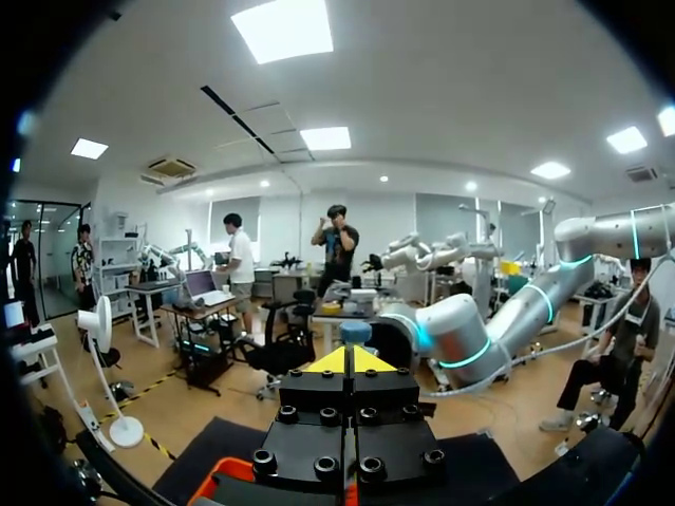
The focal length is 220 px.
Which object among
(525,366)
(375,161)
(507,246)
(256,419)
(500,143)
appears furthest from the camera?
(507,246)

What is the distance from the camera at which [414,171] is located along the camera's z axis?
3.52m

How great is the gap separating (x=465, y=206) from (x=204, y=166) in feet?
12.64

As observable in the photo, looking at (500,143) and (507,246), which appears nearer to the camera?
(500,143)

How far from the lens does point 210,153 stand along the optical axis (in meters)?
2.71

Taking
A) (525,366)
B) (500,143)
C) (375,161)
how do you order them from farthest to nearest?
(375,161)
(500,143)
(525,366)

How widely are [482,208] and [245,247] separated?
5254mm

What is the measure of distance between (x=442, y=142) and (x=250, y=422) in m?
3.64

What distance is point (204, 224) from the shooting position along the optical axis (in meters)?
5.40

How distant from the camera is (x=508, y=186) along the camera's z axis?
338.7 centimetres

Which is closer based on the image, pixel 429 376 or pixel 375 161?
pixel 429 376

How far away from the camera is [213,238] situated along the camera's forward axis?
5333 millimetres

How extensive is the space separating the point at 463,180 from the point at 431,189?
95.0cm

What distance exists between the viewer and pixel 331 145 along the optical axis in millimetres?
2812

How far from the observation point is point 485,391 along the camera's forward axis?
133.1 centimetres

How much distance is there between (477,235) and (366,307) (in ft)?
14.65

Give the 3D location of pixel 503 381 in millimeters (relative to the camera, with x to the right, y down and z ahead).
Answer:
(1522, 1174, 1386)

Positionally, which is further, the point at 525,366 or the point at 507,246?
the point at 507,246

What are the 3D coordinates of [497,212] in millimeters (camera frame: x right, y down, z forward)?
(4023, -1082, 4598)

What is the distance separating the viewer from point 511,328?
11.65 inches

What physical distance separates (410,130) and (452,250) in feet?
6.08

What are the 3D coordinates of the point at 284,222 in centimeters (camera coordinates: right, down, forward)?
(-123.4, -72.0, 512.6)

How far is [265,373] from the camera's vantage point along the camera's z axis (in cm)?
186.1
